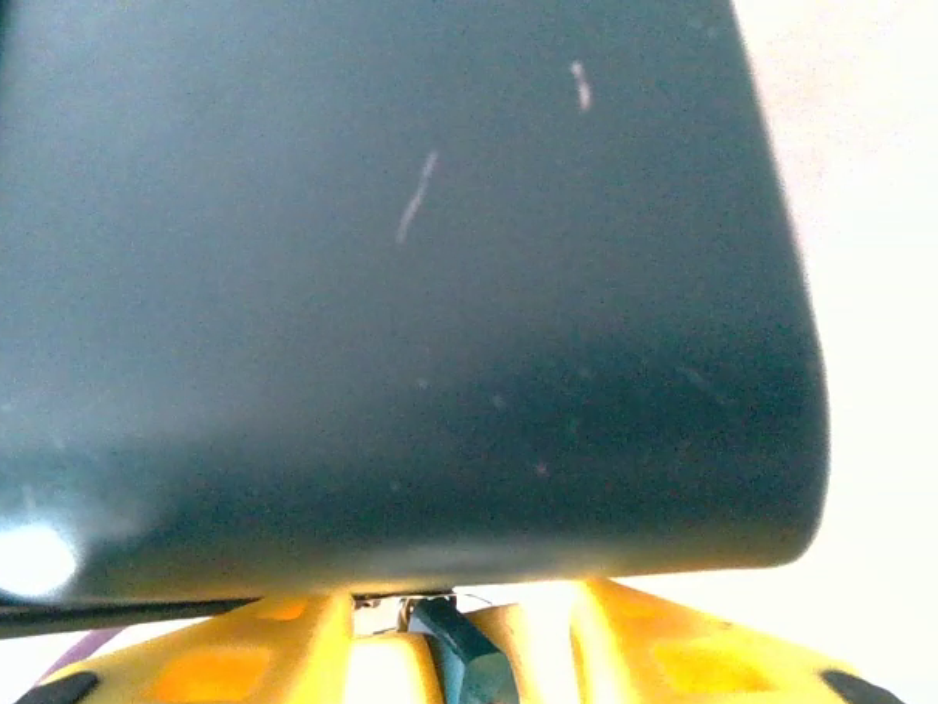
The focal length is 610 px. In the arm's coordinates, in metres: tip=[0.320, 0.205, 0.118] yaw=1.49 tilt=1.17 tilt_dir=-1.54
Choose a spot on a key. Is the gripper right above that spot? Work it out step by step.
Key: pixel (463, 669)
Where the gripper would land: (914, 437)
Gap right in the picture: about 0.004 m
Gap up in the picture: about -0.010 m
Picture right, in the arm's axes = (cos(yaw), sin(yaw)) = (cos(1.49), sin(1.49)) = (0.081, 0.997)
Picture up, in the arm's axes = (-sin(yaw), cos(yaw)) = (-0.997, 0.081)
Move = gap right * picture right + gap up * picture up = 0.004 * (0.081, 0.997) + (-0.010) * (-0.997, 0.081) = (0.010, 0.003) m
Target = tip + move = (0.320, 0.205) + (0.010, 0.003) = (0.330, 0.208) m
Distance to move = sqrt(0.010^2 + 0.003^2) = 0.010 m
Lined up (within 0.02 m)? 0.010 < 0.02, so yes
